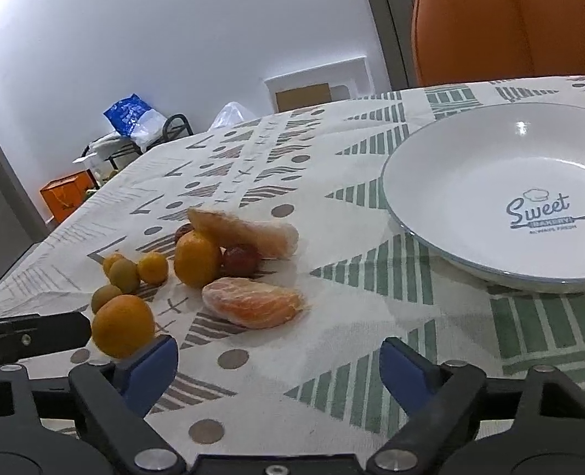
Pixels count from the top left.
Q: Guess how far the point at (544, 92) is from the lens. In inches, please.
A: It's roughly 14.8 in from the lens.
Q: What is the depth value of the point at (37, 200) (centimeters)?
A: Roughly 249.7 cm.
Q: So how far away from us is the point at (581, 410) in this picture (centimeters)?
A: 6.5 cm.
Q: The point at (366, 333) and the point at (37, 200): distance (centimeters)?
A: It comes to 295.8 cm.
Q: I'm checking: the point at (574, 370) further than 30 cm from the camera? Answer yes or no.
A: no
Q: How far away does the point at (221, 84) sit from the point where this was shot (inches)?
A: Its depth is about 70.9 in.
